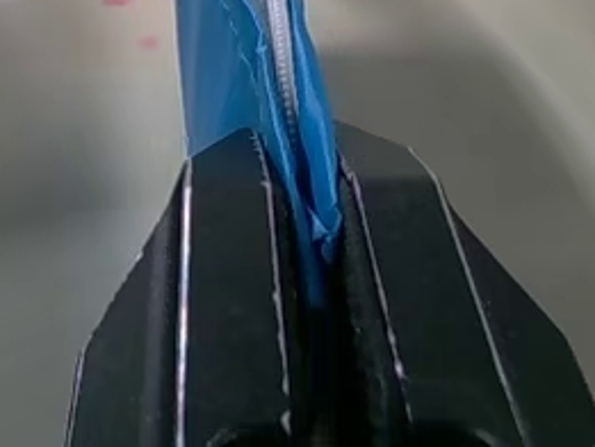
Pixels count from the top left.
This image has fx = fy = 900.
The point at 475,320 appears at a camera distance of 0.068m.
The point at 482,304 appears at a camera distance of 0.069m.
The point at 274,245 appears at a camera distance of 0.070m.
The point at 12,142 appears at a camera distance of 0.231m.
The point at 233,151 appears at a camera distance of 0.081m.
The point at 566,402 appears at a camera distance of 0.066m.
